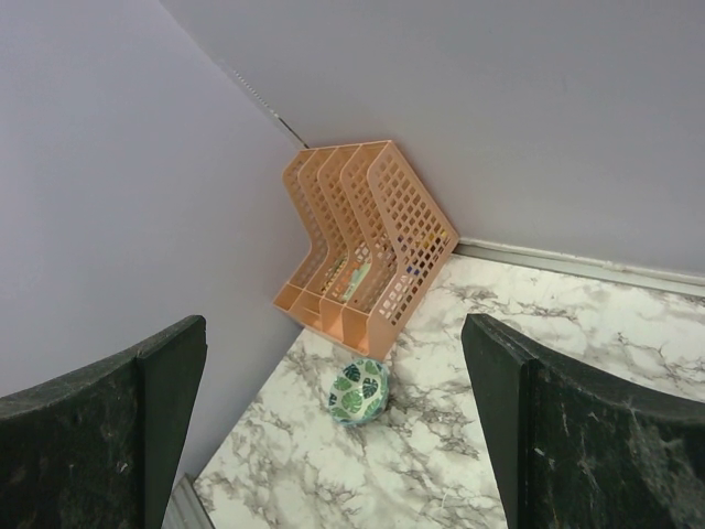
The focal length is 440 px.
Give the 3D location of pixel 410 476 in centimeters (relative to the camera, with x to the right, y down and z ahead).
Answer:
(8.5, 31.9, 65.6)

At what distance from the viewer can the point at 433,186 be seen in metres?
0.82

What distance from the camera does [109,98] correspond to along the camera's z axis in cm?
78.5

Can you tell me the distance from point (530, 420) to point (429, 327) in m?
0.73

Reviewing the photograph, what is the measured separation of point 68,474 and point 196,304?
2.985ft

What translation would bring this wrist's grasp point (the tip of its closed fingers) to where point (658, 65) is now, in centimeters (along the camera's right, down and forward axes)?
(29.2, -20.7, 25.3)

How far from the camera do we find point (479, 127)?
61.3 centimetres

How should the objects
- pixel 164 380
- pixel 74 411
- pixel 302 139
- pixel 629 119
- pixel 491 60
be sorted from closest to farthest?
pixel 74 411
pixel 164 380
pixel 629 119
pixel 491 60
pixel 302 139

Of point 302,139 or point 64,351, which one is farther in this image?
point 302,139

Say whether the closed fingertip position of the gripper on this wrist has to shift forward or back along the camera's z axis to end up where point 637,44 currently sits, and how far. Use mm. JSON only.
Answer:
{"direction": "forward", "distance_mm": 249}

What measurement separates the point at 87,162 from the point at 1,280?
0.25 metres

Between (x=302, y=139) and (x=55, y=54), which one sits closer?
(x=55, y=54)

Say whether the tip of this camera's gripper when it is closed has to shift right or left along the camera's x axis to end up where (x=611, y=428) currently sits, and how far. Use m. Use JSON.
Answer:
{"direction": "right", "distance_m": 0.046}

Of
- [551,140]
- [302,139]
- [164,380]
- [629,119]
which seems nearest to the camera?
[164,380]

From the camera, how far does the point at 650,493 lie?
0.201ft

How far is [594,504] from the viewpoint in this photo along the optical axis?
2.87 inches

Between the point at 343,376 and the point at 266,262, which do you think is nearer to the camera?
the point at 343,376

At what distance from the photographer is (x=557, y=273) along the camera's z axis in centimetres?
71.9

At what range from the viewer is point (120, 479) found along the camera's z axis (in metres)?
0.09

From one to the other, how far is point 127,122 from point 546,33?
72.4 cm

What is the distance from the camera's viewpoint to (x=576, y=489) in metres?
0.08

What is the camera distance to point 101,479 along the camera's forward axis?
8.5 cm

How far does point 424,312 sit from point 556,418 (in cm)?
77.2

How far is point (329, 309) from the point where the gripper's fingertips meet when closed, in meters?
0.77

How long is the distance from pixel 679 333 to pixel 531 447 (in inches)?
23.50

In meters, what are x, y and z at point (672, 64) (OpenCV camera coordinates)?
(0.292, -0.186, 0.394)

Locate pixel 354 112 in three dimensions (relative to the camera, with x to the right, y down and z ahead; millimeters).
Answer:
(-1, -274, 774)
